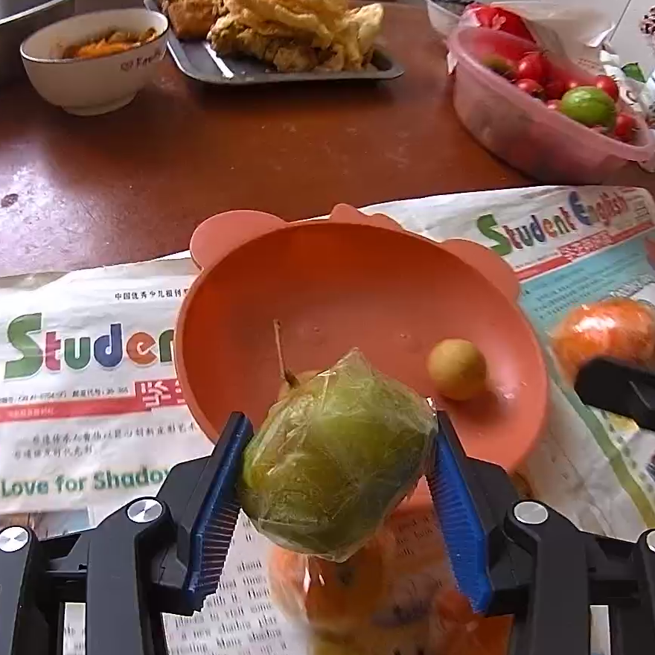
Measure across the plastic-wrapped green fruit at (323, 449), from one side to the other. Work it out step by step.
True size ≈ 3.4 cm
Opposite edges: (273, 406), (391, 507)
Size in the image = sqrt((391 - 273)^2 + (507 - 406)^2) = 155 px
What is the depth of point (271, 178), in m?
0.272
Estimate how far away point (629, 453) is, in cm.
20.4
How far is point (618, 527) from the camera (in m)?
0.177
